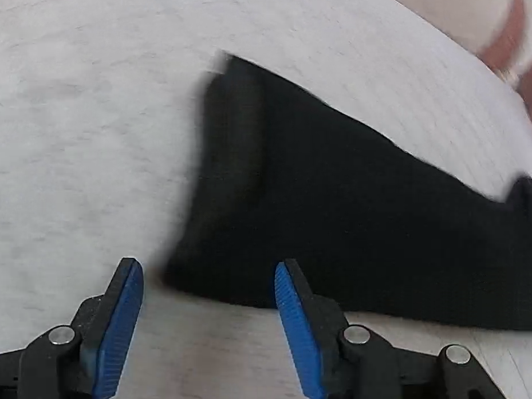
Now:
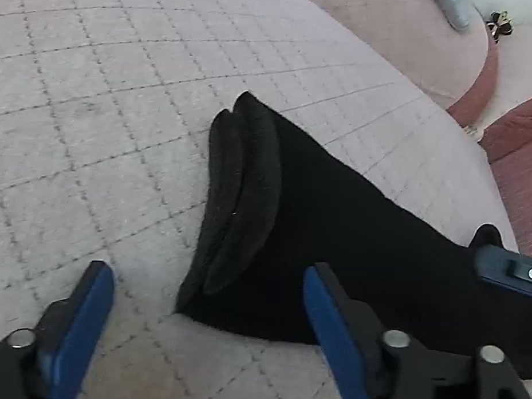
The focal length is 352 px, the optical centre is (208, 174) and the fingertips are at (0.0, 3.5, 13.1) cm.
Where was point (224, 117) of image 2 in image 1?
[214, 79]
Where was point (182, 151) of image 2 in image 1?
[167, 119]
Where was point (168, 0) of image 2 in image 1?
out of view
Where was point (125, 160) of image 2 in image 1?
[106, 133]
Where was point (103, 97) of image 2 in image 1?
[83, 76]
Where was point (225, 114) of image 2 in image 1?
[215, 76]
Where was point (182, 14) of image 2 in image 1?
out of view
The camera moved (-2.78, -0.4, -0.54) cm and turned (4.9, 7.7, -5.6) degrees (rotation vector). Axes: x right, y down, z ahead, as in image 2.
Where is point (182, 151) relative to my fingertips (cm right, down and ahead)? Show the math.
In image 1: (167, 119)
Lens distortion: small
Corrected for the turn = (167, 119) rotated by (-4.9, -7.7, 5.6) degrees = (123, 142)
Disparity in x = 123 - 182 = -59 px
Pixels from centre = 123 - 208 = -85 px
Depth = (focal length * move right - pixels from centre * move ahead) / disparity = (352 * (-2.78) - (-85) * (-0.54)) / (-59) = (-978.56 - 45.9) / (-59) = -1024.46 / (-59) = 17.4 cm
Right of the camera = (x - centre x) * depth / focal length = (182 - 208) * 17.4 / 352 = -1.3 cm
Down from the camera = (y - centre y) * depth / focal length = (151 - 174) * 17.4 / 352 = -1.1 cm
From the fingertips = (right, down, depth) - fingertips = (-1.3, -1.1, 17.4) - (0.0, 3.5, 13.1) = (-1.3, -4.6, 4.3) cm
Between the fingers? no
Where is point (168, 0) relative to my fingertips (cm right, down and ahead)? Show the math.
In image 1: out of view, so can't triangulate
Depth ≈ 24.2 cm
Right of the camera ≈ -3.0 cm
Down from the camera ≈ -13.2 cm
From the fingertips = (right, down, depth) - fingertips = (-3.0, -13.2, 24.2) - (0.0, 3.5, 13.1) = (-3.0, -16.7, 11.1) cm
Between the fingers? no
